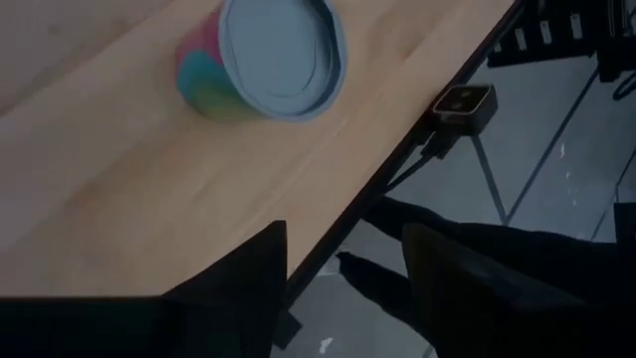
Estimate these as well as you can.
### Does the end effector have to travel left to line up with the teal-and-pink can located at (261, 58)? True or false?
true

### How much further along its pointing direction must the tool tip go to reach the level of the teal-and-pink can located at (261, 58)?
5.1 centimetres

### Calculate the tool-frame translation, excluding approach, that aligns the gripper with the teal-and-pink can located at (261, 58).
left: 3.5 centimetres / up: 5.8 centimetres

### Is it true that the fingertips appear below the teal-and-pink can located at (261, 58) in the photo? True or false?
true

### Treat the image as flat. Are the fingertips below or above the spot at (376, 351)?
above

